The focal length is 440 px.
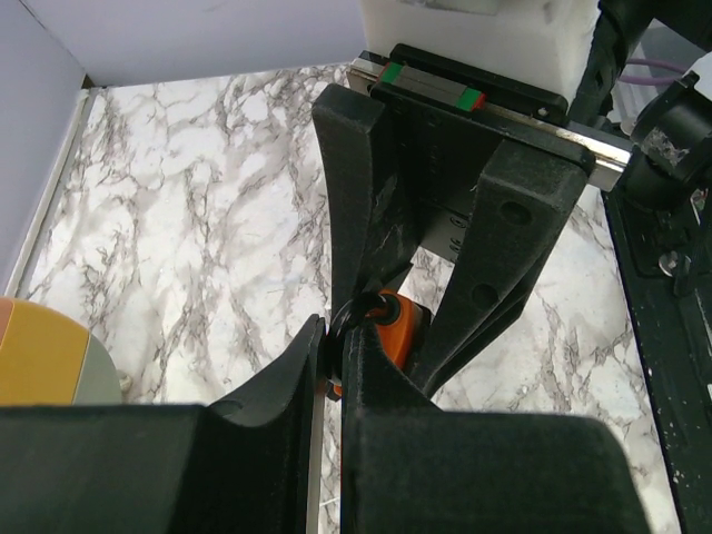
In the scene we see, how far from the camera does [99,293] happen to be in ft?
1.67

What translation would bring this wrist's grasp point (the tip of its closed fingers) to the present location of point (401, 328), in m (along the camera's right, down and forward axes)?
(0.022, 0.002, 0.010)

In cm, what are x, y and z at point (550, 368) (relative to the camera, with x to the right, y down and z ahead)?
(18.4, 9.3, 42.0)

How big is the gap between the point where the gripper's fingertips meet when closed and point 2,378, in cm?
30.4

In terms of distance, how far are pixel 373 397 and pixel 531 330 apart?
395 mm

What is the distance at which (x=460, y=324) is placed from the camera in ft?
0.44

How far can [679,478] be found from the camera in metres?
0.37

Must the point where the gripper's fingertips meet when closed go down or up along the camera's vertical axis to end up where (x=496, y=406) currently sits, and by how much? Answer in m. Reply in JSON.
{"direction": "down", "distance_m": 0.108}

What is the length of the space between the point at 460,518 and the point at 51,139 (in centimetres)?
77.5

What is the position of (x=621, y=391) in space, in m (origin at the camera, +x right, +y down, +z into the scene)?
(0.245, 0.111, 0.405)

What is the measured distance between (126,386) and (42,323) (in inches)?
5.45

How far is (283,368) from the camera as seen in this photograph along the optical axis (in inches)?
3.81

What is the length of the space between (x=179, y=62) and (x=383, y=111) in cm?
70.9

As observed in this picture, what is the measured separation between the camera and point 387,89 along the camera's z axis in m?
0.11

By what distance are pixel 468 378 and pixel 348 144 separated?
0.36m

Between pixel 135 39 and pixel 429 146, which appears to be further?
pixel 135 39

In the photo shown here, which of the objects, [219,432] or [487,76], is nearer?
[219,432]

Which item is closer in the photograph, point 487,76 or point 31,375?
point 487,76

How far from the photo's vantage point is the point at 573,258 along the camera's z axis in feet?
1.51

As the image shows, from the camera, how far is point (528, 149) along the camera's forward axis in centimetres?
9.7

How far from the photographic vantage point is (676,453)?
380mm

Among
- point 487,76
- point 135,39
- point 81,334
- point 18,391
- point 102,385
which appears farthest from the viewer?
point 135,39

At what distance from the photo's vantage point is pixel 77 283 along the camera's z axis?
519 mm

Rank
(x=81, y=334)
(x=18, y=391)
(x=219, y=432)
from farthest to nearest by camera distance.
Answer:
1. (x=81, y=334)
2. (x=18, y=391)
3. (x=219, y=432)

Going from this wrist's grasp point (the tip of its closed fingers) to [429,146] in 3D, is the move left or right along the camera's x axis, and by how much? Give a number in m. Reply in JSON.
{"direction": "right", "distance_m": 0.026}

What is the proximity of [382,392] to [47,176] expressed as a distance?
0.69 meters

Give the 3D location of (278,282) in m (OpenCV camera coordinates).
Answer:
(-0.091, 0.010, 0.489)
